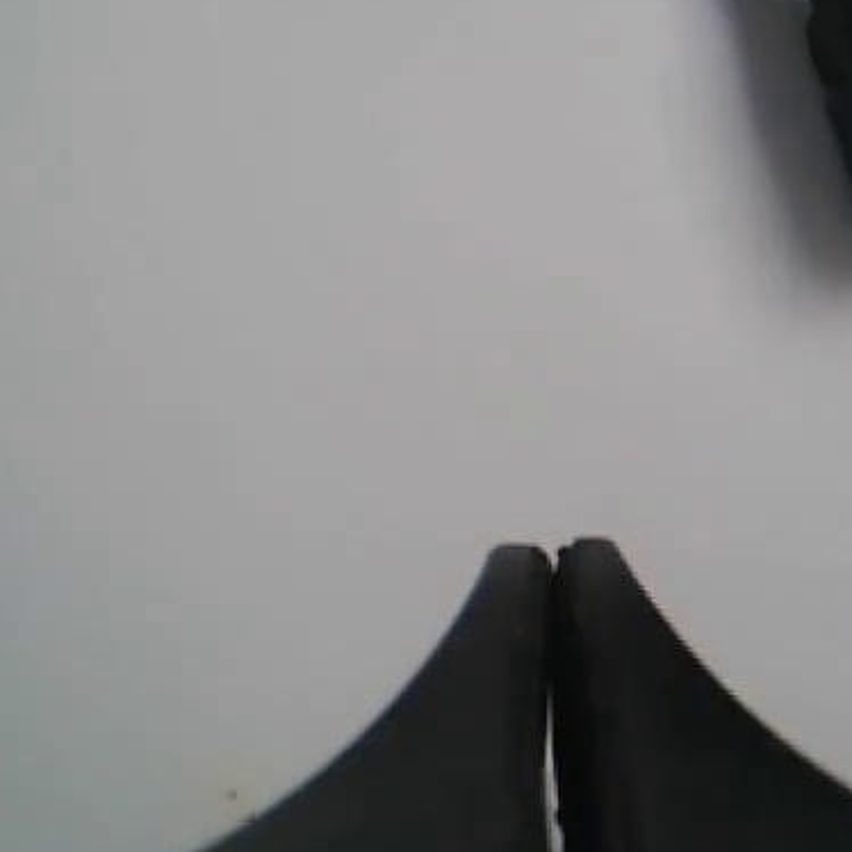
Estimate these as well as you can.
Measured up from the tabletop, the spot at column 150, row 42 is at 0.0 centimetres.
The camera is 32.1 centimetres above the tabletop.
